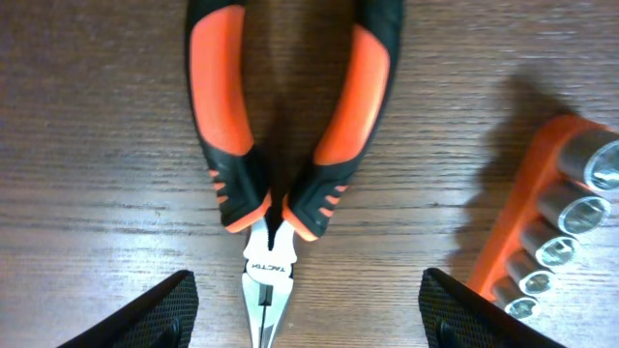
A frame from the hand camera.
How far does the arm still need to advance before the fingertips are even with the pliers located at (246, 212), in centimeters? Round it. 1 centimeter
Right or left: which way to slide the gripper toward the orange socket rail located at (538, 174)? right
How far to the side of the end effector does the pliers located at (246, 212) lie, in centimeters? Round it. left: 2 centimeters
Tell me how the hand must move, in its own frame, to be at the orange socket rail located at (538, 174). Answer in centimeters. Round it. right: 7 centimeters, up: 3 centimeters, forward: 2 centimeters
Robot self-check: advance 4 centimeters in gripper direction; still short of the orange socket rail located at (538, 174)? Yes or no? no
